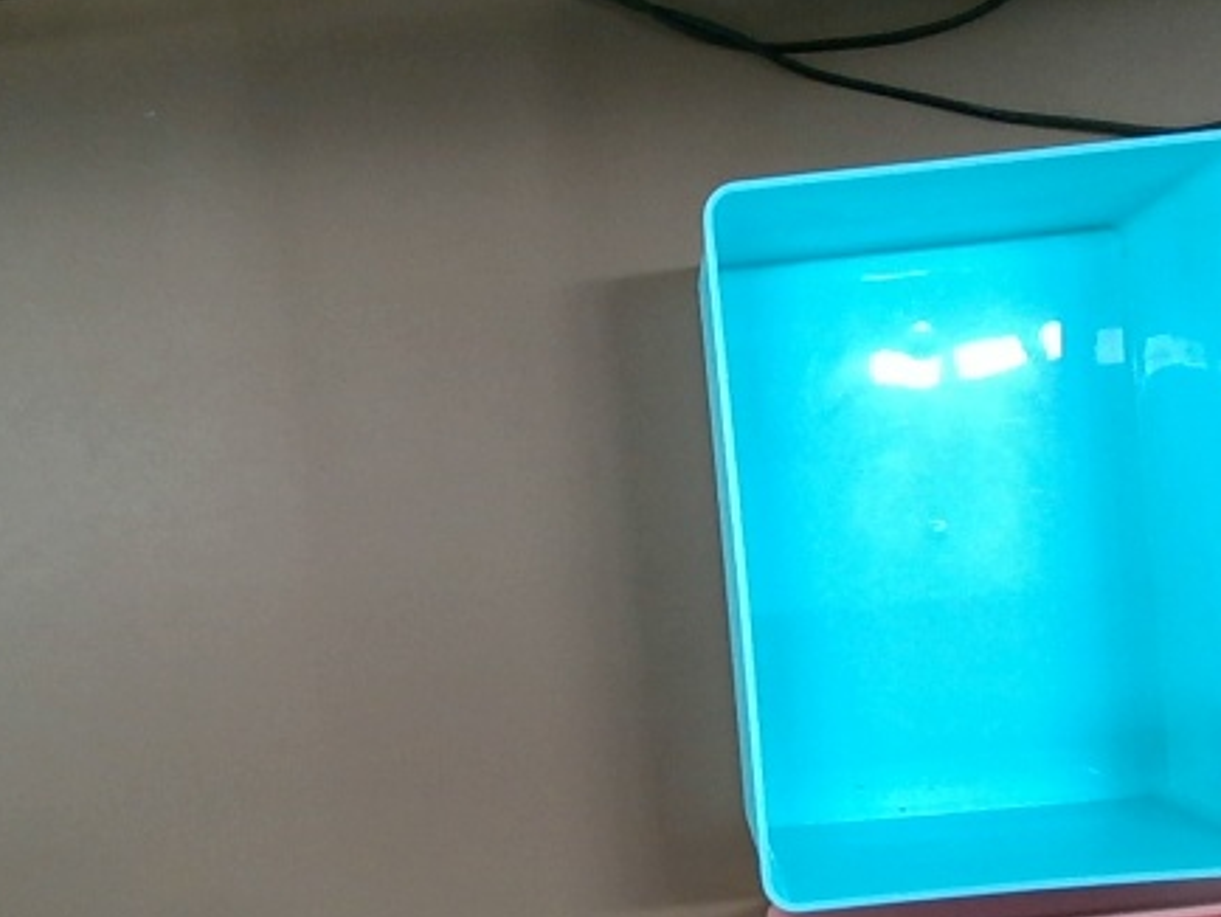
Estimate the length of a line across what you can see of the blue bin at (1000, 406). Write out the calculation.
True size ≈ 31.9 cm
Edges: (981, 157), (1039, 886)
Size in pixels = sqrt((1039 - 981)^2 + (886 - 157)^2) = 731 px
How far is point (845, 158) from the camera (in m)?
0.568
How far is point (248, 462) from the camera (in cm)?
58.9
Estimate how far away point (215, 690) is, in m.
0.592
